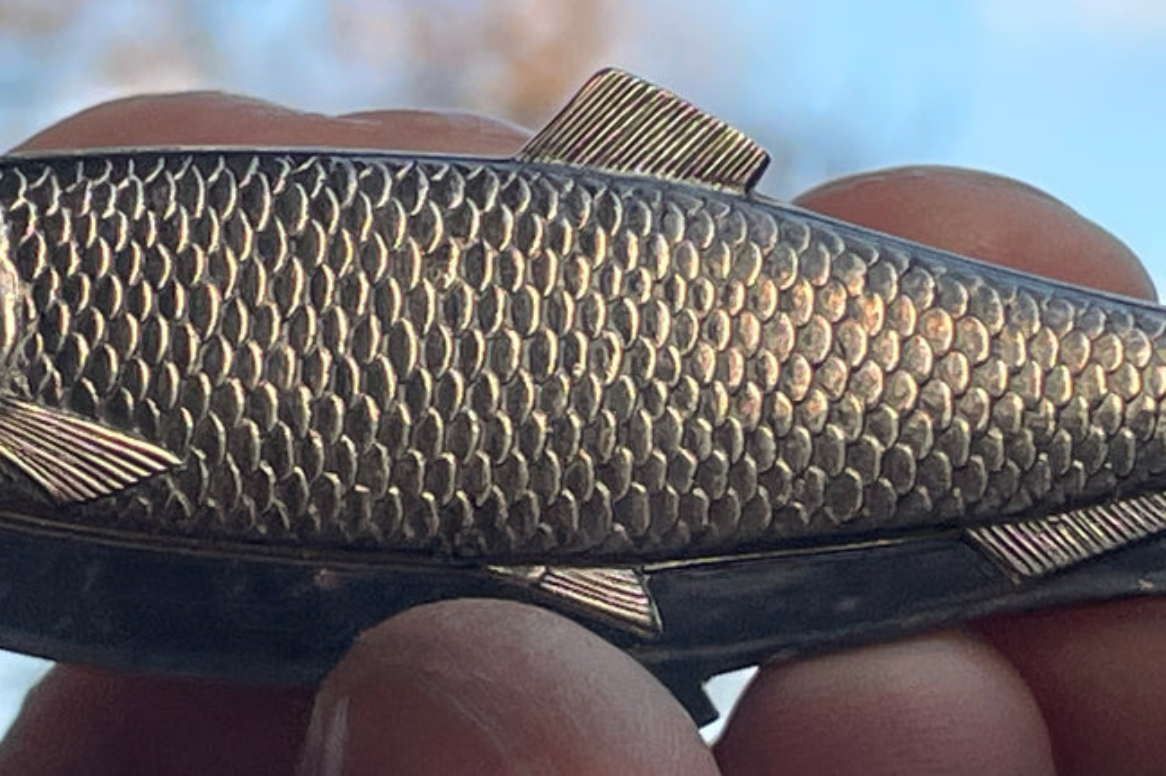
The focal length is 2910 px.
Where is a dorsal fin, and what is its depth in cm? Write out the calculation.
Pixel: (647, 135)
Edge pixels: (548, 121), (771, 158)
Size in the image = sqrt((771 - 548)^2 + (158 - 121)^2) = 226 px
True size: about 1.1 cm
Distance = focal length * true size / size in the image = 2910 * 1.1 / 226 = 14.2 cm
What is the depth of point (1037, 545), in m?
0.14
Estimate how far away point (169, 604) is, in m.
0.14
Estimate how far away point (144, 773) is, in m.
0.18
